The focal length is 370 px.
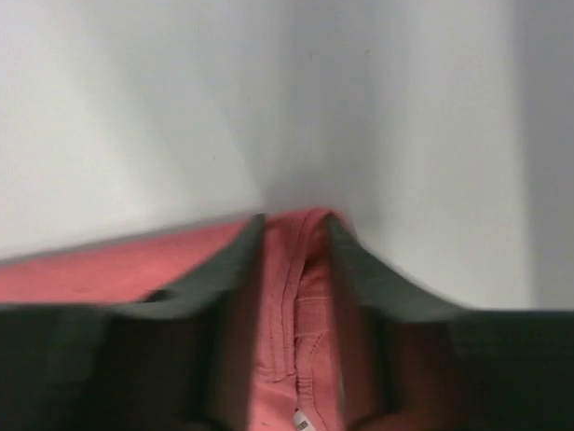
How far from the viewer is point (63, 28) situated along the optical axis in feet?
0.62

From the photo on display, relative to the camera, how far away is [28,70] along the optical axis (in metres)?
0.20

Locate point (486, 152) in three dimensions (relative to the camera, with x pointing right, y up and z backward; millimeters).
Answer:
(87, 27, -149)

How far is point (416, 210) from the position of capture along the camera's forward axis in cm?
16.5

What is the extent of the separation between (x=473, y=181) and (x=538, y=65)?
0.167 ft

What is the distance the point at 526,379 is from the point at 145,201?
205mm

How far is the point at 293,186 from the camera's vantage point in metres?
0.18

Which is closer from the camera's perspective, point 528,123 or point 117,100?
point 528,123

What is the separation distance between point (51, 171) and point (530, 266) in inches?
10.78

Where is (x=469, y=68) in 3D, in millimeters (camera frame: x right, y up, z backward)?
(76, 61, -142)

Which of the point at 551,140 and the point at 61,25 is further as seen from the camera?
the point at 61,25

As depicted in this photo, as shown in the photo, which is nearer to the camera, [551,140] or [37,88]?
[551,140]

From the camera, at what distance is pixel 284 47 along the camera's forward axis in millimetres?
160

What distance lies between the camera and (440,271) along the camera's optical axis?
6.64 inches

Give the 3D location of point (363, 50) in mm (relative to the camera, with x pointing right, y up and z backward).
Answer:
(34, 72, -151)

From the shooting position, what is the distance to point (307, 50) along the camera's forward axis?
0.518ft

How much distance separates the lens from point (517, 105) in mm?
140

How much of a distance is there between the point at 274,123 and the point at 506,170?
0.352 ft

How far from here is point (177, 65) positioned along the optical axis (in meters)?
0.18

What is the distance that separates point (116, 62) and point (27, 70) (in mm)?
63

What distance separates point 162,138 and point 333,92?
0.10 meters
